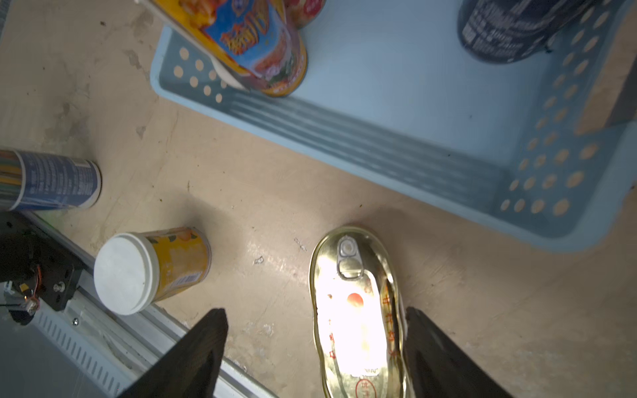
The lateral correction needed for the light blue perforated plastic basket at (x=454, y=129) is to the right.
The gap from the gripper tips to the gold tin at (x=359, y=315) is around 0.089 metres.
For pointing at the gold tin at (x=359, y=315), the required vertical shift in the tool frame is down.
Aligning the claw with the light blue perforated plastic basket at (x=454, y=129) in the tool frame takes 0.120 metres right and 0.050 metres up.
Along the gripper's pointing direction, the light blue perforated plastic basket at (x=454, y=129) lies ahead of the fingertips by 0.138 metres.
